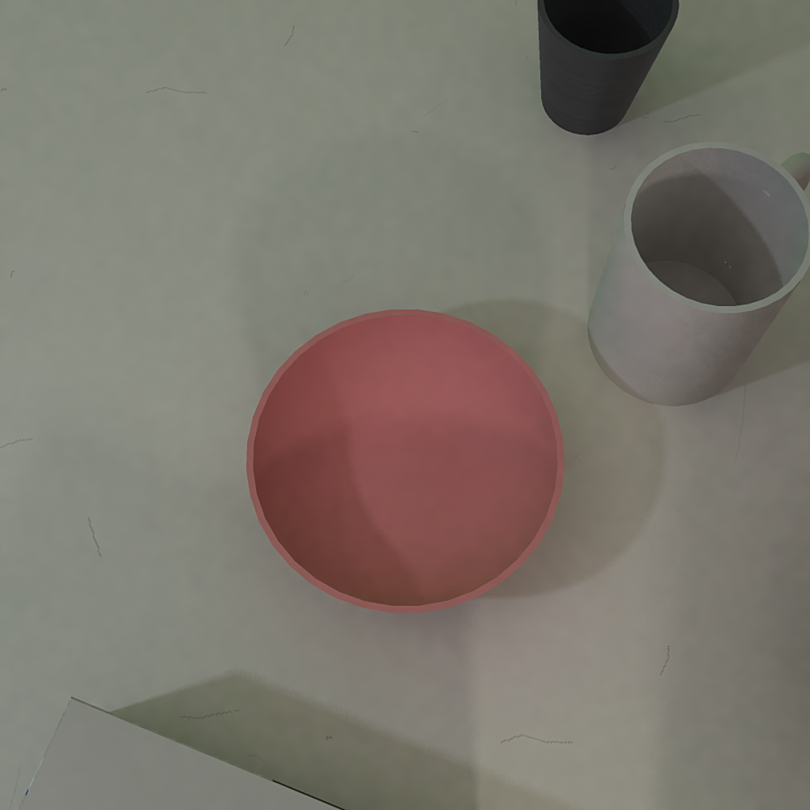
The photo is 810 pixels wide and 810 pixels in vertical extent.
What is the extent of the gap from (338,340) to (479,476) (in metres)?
0.09

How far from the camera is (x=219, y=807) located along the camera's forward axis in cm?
49.1

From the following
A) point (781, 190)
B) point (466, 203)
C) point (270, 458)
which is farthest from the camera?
point (466, 203)

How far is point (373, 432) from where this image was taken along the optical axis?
60.4cm

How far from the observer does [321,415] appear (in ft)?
1.96

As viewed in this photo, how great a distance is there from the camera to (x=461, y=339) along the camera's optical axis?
587 mm

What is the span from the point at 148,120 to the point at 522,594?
31.4 cm

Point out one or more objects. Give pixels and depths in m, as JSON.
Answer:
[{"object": "cup", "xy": [594, 78], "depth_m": 0.602}, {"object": "mug", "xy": [705, 253], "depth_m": 0.618}]

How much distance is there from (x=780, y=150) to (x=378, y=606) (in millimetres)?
324

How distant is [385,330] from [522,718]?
7.30 inches

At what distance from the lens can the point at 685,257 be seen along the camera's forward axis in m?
0.63

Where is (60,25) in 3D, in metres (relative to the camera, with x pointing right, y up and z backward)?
(-0.186, 0.205, -0.686)

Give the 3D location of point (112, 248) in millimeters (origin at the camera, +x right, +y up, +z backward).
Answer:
(-148, 79, -641)

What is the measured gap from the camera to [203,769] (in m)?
0.50

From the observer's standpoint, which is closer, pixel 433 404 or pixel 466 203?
pixel 433 404

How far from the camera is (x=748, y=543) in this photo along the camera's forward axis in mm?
589

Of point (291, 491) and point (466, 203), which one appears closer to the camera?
point (291, 491)

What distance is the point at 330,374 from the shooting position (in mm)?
593
